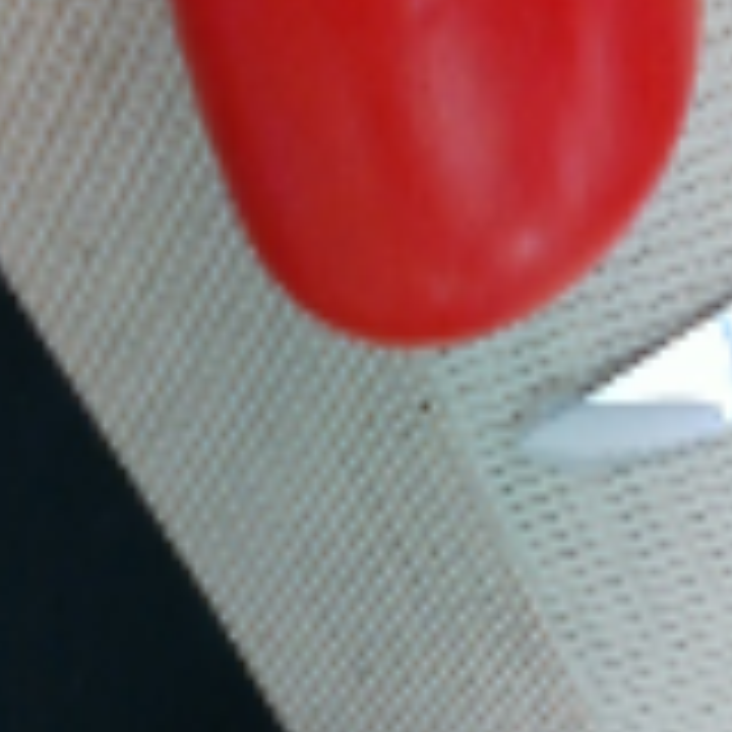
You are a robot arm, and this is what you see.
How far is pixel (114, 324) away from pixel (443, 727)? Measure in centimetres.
6.7 centimeters
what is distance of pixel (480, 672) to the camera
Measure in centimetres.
16.4 centimeters
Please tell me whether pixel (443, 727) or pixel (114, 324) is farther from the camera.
pixel (443, 727)
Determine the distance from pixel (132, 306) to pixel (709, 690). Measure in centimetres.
9.4 centimeters
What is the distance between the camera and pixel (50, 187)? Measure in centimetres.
13.5 centimeters
